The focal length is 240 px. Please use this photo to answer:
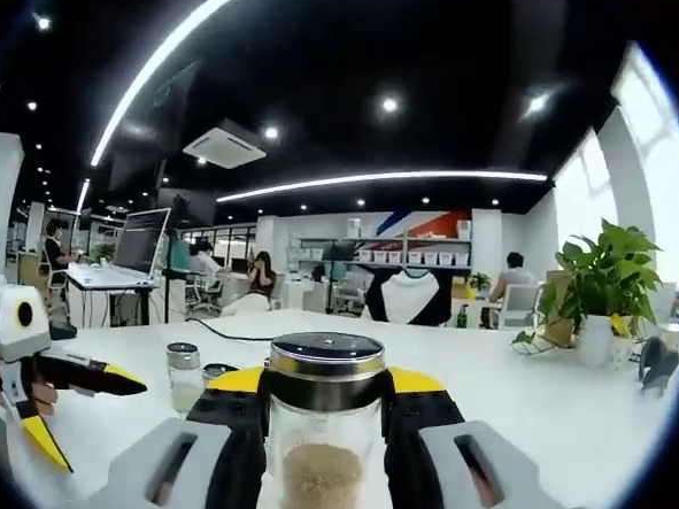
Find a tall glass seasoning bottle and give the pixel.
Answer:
(326, 427)

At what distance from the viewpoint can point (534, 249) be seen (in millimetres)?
3585

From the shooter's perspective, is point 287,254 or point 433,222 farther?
point 287,254

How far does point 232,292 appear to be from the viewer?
3.670m

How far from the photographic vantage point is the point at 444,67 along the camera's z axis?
1694 mm

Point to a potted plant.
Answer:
(602, 286)

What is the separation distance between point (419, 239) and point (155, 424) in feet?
16.777

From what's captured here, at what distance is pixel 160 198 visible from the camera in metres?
1.694

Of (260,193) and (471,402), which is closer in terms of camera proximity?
(471,402)

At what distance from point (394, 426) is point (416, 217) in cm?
543.5

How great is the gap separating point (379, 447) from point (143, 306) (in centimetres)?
88.6

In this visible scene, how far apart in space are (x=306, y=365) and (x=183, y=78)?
88.9cm

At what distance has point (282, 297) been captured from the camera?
11.081 ft

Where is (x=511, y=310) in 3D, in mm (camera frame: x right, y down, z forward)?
(1733, 544, 1934)

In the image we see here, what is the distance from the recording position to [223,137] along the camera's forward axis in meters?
2.529

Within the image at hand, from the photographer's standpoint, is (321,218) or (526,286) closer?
(526,286)

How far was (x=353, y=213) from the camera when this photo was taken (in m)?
5.729

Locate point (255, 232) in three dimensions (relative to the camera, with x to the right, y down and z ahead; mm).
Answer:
(-1985, -527, 5515)

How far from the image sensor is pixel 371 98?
235.9 centimetres
